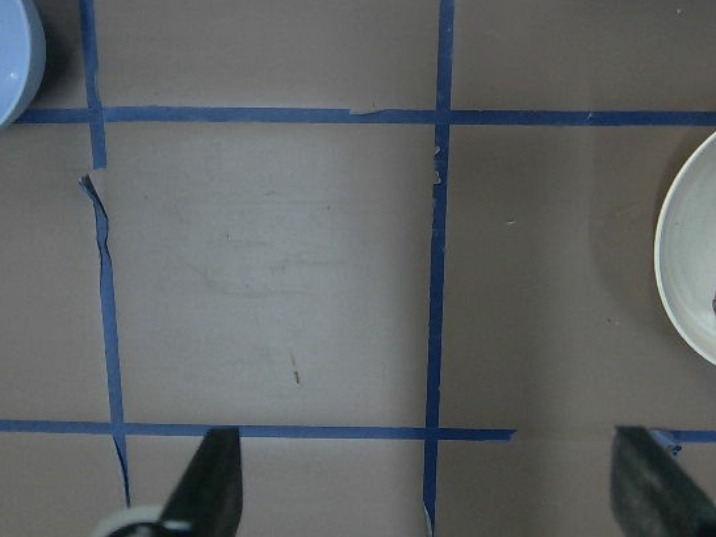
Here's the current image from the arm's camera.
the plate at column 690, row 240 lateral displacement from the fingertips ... right by 0.208 meters
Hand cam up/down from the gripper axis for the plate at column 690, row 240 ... up
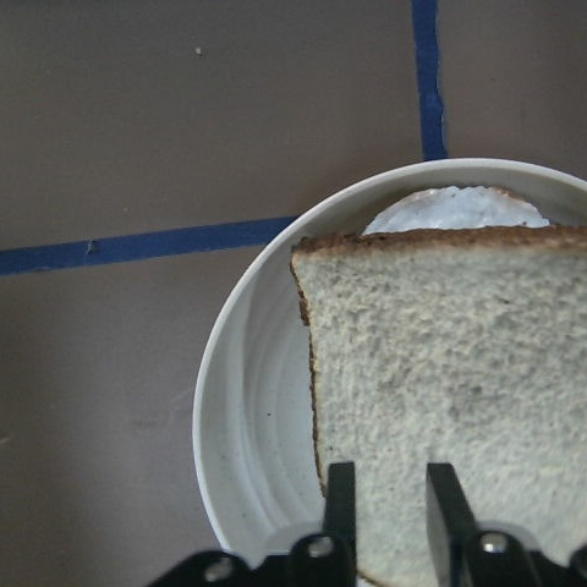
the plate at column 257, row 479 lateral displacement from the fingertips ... left by 0.048 meters
